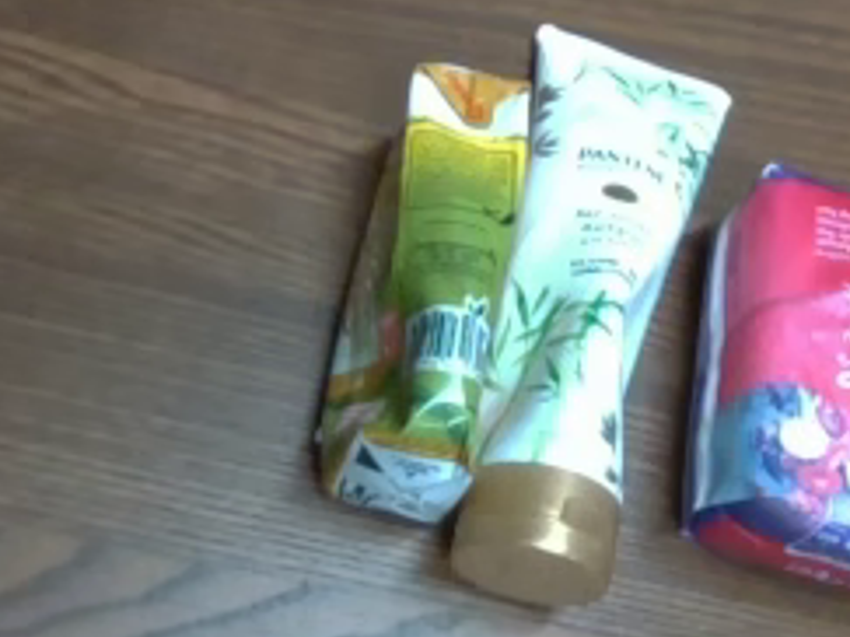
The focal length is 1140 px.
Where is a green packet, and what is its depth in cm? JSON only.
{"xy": [411, 365], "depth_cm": 30.9}
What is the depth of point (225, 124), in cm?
38.3
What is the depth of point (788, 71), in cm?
46.0
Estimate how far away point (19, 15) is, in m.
0.375
